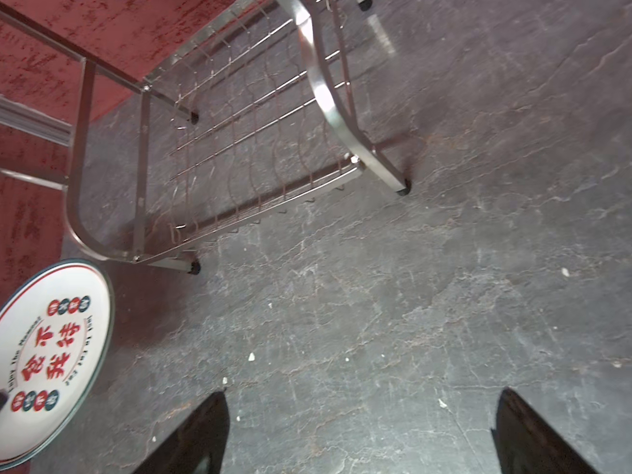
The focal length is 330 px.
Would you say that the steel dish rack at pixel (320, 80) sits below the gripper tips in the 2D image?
No.
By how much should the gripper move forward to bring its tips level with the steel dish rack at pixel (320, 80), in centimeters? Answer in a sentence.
Depth-wise, along the approach, the steel dish rack at pixel (320, 80) lies in front of the fingers by 16.7 cm.
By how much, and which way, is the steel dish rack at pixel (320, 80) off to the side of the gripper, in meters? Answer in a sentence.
Lining my fingers up with the steel dish rack at pixel (320, 80) takes a sideways move of 0.025 m left.
